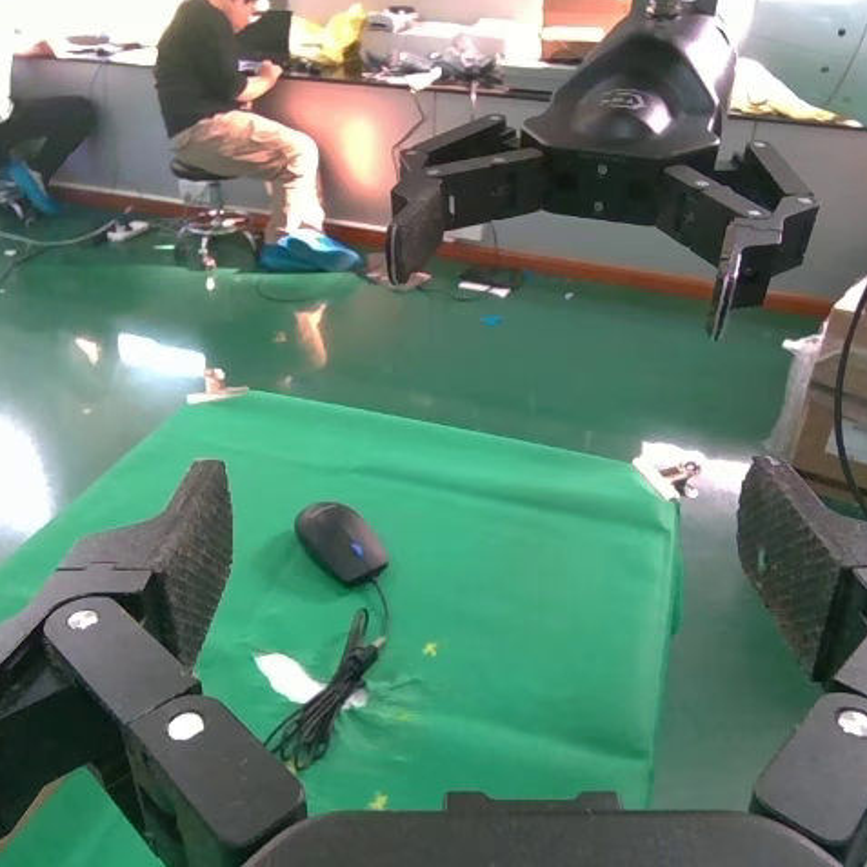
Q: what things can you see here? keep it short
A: computer mouse with coiled cable, green cloth, clips, robot grippers, seated people, stool, boxes
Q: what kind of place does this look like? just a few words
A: a workshop or lab with a green floor
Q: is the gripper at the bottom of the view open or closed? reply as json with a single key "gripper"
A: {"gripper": "open"}
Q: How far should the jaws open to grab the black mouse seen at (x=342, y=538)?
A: Best guess: 6.1 cm.
